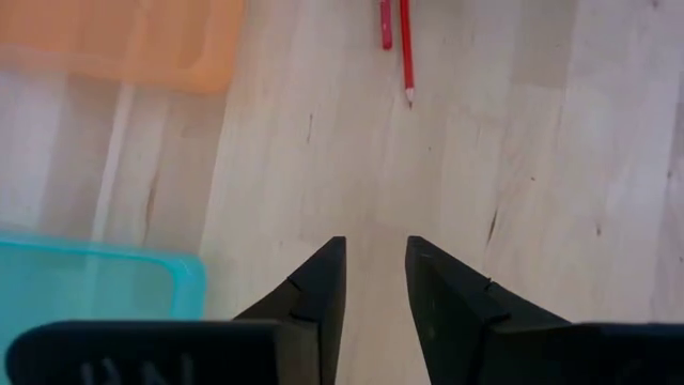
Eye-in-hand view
[request] In the camera's picture, would you move the gripper up or down to point at the teal bin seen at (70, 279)?
[reply] down
[request] Estimate the distance from the camera to the teal bin. Measure in cm. Leave out the unit.
[reply] 29
[request] is the gripper right of the teal bin
(Y/N)
[reply] Y
